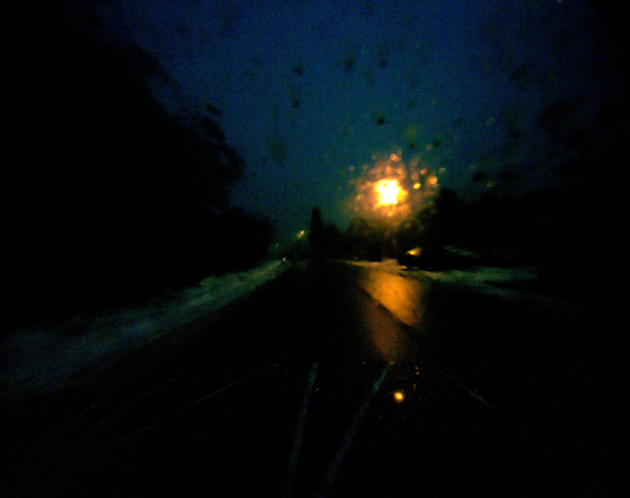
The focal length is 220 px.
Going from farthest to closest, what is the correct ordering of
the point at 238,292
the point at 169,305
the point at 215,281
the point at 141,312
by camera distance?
1. the point at 215,281
2. the point at 238,292
3. the point at 169,305
4. the point at 141,312

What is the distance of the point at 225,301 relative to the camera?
7.20m

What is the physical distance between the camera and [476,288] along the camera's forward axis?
8113mm

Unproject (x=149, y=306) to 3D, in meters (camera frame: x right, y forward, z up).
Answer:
(-4.87, 6.45, -1.61)

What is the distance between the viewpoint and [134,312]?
6106 millimetres

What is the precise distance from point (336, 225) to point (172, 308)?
5429cm

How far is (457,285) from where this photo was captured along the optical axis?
8.59 m

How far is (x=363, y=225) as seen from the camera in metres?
58.8

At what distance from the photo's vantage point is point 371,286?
31.1 ft

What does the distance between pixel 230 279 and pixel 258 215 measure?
993 centimetres

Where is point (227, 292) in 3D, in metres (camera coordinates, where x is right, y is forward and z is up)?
(-3.47, 8.69, -1.60)

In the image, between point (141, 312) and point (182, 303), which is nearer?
point (141, 312)

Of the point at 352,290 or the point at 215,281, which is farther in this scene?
the point at 215,281

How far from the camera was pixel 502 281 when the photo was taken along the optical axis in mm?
9554

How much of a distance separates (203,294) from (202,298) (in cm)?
73

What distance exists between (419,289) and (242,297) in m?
6.75

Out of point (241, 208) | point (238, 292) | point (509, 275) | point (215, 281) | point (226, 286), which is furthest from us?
point (241, 208)

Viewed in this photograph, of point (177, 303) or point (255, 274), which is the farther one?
point (255, 274)

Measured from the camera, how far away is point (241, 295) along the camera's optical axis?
27.1 feet

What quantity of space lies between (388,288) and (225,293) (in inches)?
255

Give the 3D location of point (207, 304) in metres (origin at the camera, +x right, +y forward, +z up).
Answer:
(-3.36, 6.85, -1.63)

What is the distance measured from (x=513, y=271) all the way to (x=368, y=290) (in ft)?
35.6

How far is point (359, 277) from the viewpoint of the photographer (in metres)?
12.6
